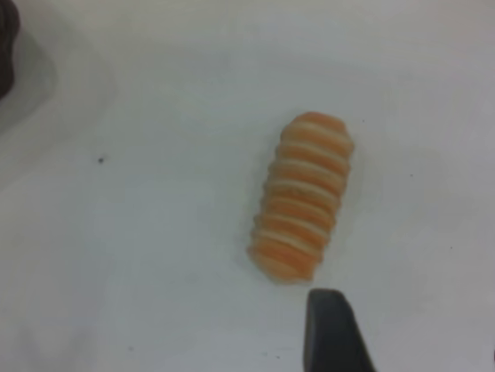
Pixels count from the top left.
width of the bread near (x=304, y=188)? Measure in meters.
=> Probably around 0.062 meters.
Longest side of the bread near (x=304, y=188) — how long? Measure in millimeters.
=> About 146 millimeters.
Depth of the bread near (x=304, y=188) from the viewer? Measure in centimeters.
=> Depth: 42.5 centimeters.
